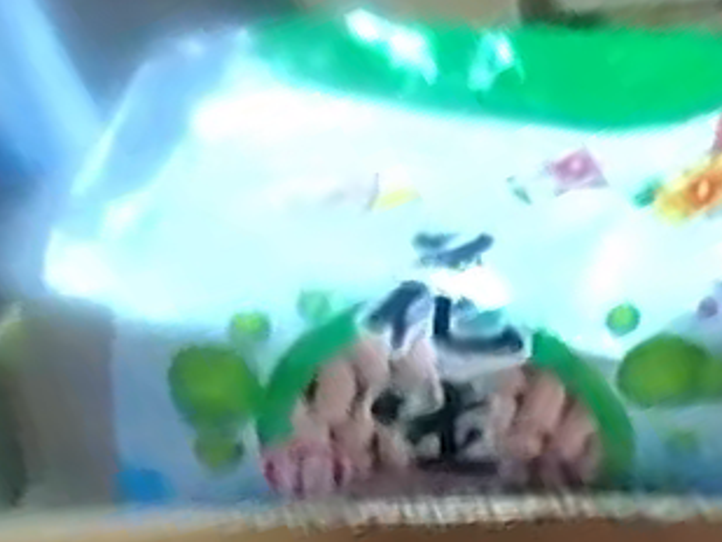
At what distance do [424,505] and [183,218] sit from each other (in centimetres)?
54.5

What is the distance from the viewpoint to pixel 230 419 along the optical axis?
874mm

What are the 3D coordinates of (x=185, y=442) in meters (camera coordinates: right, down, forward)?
(-0.107, 0.105, 0.887)

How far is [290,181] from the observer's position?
880 mm

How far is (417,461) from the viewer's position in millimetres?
872

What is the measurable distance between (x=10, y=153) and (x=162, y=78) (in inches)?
13.54

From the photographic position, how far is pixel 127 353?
2.795 feet

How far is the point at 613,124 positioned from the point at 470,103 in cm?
9.6

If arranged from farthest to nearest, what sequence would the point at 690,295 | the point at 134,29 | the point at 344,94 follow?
the point at 134,29 > the point at 344,94 > the point at 690,295

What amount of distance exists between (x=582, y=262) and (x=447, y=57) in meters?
0.233

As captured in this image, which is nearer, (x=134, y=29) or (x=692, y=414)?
(x=692, y=414)

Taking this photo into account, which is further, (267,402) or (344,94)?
(344,94)

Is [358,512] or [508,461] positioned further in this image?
[508,461]

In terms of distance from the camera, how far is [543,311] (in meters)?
0.814

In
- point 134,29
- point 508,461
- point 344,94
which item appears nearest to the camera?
point 508,461

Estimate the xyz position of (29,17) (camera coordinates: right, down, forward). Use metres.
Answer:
(-0.288, -0.221, 1.273)

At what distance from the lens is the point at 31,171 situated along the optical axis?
1.355m

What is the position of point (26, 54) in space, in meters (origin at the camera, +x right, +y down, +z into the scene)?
(-0.297, -0.193, 1.305)

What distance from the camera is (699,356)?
788mm

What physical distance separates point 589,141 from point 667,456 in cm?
21.2

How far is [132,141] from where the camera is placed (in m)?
1.090

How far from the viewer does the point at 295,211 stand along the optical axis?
34.71 inches

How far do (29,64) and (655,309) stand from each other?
0.726 meters
